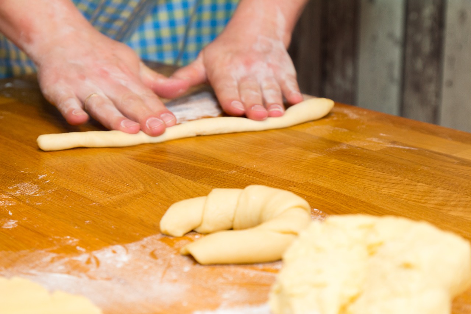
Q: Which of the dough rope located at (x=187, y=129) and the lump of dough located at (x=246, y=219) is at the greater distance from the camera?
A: the dough rope
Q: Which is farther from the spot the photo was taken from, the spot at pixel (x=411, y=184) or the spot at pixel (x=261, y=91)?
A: the spot at pixel (x=261, y=91)
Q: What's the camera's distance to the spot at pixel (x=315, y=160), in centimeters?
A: 90.0 cm
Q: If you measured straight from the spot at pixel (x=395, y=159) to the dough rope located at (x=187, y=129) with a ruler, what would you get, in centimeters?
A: 26.2 cm
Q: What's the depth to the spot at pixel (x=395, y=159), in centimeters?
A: 90.3 cm
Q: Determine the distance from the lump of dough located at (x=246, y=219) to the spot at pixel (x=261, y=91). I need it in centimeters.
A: 34.9 cm
